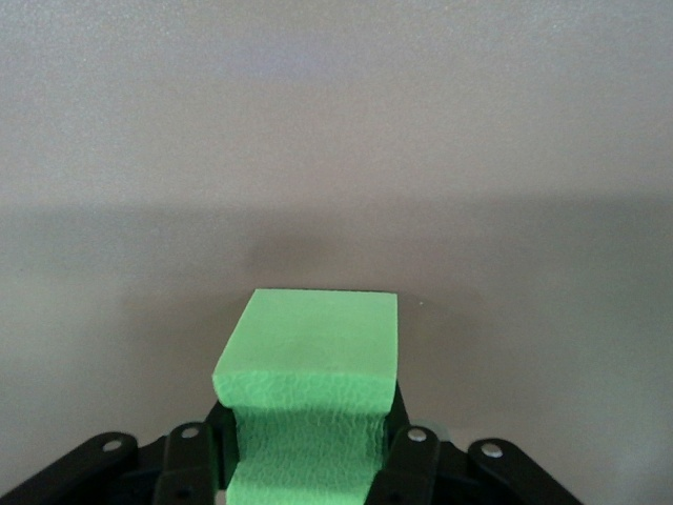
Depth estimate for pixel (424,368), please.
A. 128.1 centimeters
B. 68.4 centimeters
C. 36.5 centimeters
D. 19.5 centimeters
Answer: D
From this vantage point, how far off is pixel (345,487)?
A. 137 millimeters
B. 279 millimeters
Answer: A
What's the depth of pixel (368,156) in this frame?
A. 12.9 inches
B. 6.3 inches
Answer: B
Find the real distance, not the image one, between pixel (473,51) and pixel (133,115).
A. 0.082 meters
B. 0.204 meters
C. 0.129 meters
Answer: C
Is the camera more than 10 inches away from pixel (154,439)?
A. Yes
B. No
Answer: B
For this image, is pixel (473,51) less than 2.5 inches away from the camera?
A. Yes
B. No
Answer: B
